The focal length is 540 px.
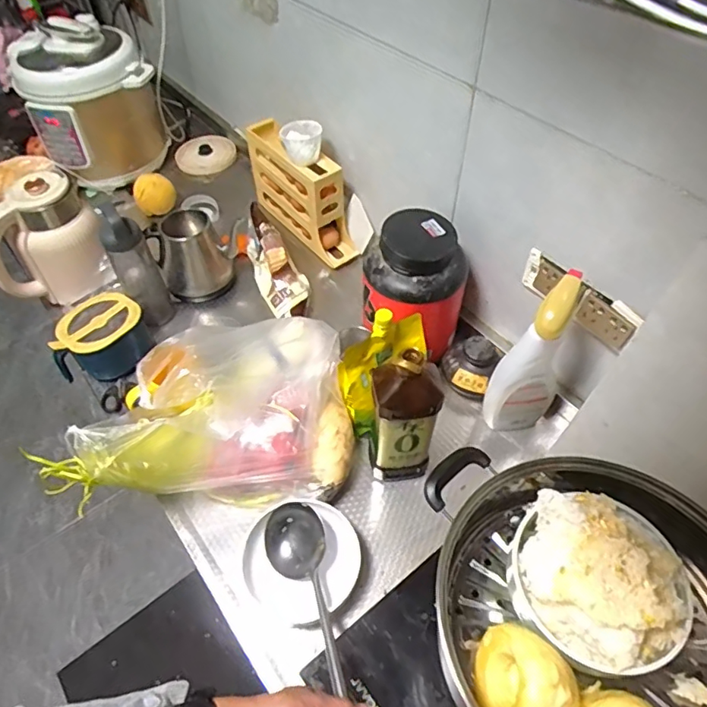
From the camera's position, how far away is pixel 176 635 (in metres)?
1.358

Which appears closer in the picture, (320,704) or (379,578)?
(320,704)

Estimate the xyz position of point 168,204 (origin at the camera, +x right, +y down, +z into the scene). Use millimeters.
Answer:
(-419, -338, 1198)

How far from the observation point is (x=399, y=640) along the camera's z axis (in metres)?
0.667

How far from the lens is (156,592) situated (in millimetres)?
1412

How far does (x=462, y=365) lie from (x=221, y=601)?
49.1 centimetres

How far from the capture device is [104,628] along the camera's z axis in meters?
1.362

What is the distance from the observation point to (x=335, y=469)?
0.750 m

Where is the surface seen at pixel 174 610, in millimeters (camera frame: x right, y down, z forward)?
(-460, 657, 1376)

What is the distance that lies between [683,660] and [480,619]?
188 millimetres

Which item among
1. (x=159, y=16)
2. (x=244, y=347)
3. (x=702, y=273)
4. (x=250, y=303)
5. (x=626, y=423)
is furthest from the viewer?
(x=159, y=16)

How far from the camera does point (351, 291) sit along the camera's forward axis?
1046mm

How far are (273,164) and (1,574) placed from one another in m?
1.282

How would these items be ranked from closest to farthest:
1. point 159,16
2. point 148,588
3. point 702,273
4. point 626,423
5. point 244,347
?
point 702,273 < point 626,423 < point 244,347 < point 159,16 < point 148,588

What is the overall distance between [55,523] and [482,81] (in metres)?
1.581

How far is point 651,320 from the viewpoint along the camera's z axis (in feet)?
2.059

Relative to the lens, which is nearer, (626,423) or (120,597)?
(626,423)

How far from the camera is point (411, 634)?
67.0 centimetres

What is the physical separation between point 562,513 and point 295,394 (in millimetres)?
402

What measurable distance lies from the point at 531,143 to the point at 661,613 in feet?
1.810

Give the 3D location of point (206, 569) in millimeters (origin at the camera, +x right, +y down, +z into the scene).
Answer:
(-202, 296, 738)

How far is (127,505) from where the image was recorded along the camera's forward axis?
1513mm

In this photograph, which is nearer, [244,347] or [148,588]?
[244,347]
